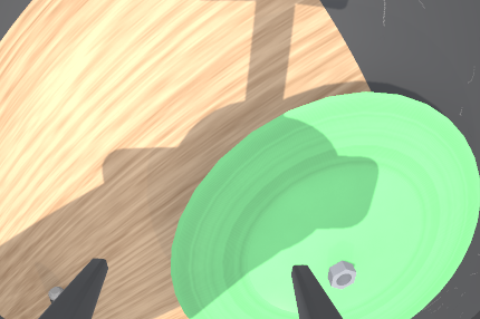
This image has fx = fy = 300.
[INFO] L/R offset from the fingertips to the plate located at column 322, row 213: Right 7.5 centimetres.
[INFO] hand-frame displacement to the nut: Right 10.5 centimetres, down 6.7 centimetres, forward 5.8 centimetres.
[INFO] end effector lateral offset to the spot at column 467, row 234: Right 20.9 centimetres.
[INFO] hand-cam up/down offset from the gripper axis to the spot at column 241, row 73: Up 7.8 centimetres.
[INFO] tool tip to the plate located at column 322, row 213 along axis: 6.1 centimetres.
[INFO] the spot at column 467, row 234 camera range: 18.6 centimetres.
